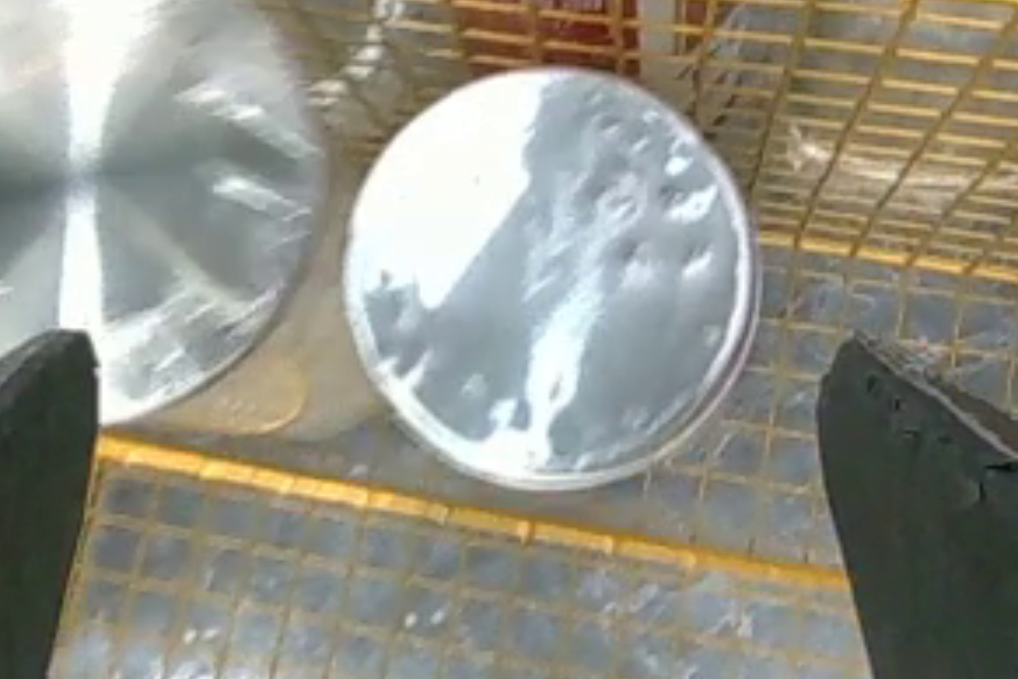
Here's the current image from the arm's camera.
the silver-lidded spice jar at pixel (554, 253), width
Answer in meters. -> 0.057 m
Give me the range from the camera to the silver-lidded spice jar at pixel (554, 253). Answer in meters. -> 0.187 m
